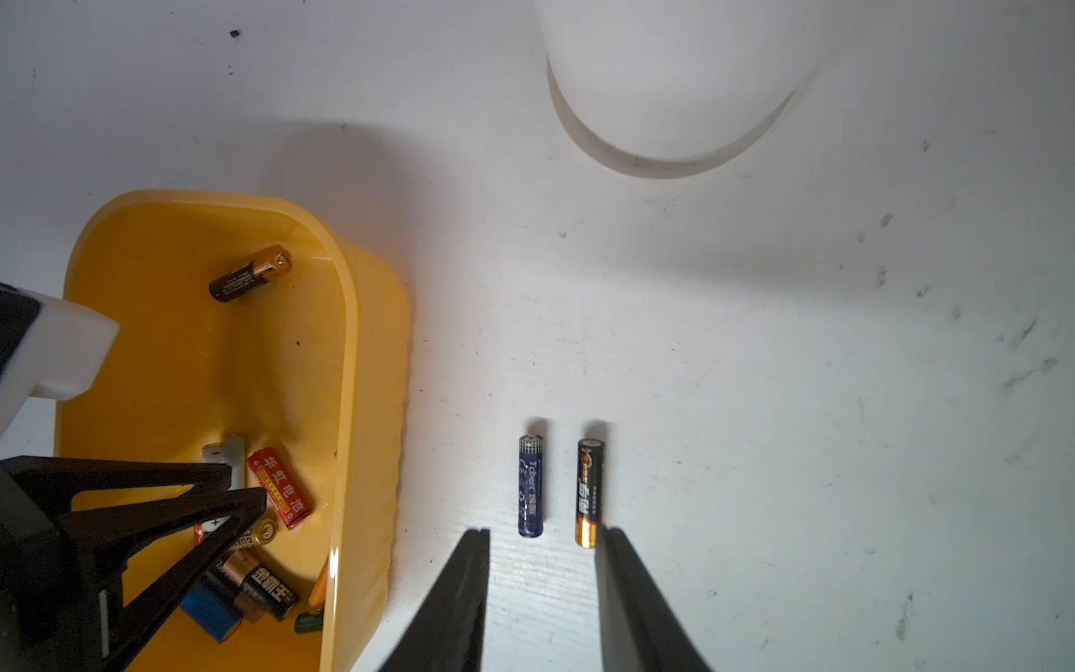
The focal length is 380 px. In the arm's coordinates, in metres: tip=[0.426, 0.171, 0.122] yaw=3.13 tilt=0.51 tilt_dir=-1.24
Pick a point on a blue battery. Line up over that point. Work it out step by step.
Blue battery: pixel (531, 488)
Going straight down, the gripper lands at: (575, 442)
Error right in the image ~ -0.022 m
Error up in the image ~ -0.022 m
Image right, in the arm's axes = (cos(yaw), sin(yaw)) = (cos(3.13), sin(3.13)) = (-1.000, 0.012)
Image up, in the arm's axes = (-sin(yaw), cos(yaw)) = (-0.012, -1.000)
Move = error right * image right + error up * image up = -0.022 * (-1.000, 0.012) + (-0.022) * (-0.012, -1.000) = (0.022, 0.022) m
Target = tip + move = (0.426, 0.171) + (0.022, 0.022) = (0.448, 0.193) m
Distance to move = sqrt(0.022**2 + 0.022**2) = 0.031 m
Lined up before the move (within 0.02 m)? 0.031 >= 0.02, so no
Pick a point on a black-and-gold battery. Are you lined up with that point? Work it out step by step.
Black-and-gold battery: pixel (588, 492)
Going straight down, the gripper lands at: (575, 442)
Error right in the image ~ 0.007 m
Error up in the image ~ -0.022 m
Image right, in the arm's axes = (cos(yaw), sin(yaw)) = (cos(3.13), sin(3.13)) = (-1.000, 0.012)
Image up, in the arm's axes = (-sin(yaw), cos(yaw)) = (-0.012, -1.000)
Move = error right * image right + error up * image up = 0.007 * (-1.000, 0.012) + (-0.022) * (-0.012, -1.000) = (-0.007, 0.022) m
Target = tip + move = (0.426, 0.171) + (-0.007, 0.022) = (0.419, 0.193) m
Distance to move = sqrt((-0.007)**2 + 0.022**2) = 0.023 m
Lined up (within 0.02 m)? 0.023 >= 0.02, so no
